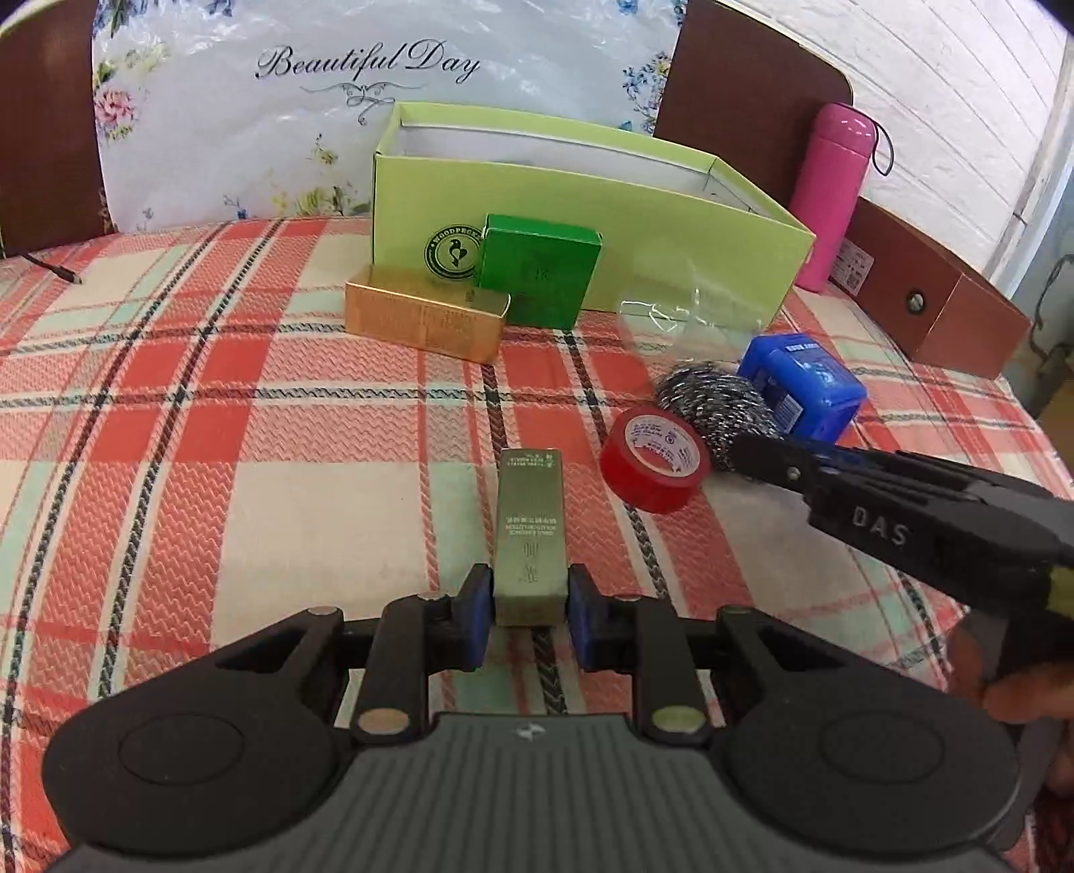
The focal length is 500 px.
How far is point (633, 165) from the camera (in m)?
0.37
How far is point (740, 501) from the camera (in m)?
0.22
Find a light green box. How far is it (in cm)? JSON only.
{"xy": [691, 238], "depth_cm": 26.3}
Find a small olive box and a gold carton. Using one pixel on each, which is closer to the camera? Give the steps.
Small olive box: pixel (531, 544), depth ≈ 14.6 cm
Gold carton: pixel (393, 304), depth ≈ 22.9 cm
Comparison: 14.6 < 22.9
Answer: small olive box
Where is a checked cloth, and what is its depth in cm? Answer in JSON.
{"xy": [214, 462], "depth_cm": 17.8}
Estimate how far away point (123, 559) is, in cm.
14.0
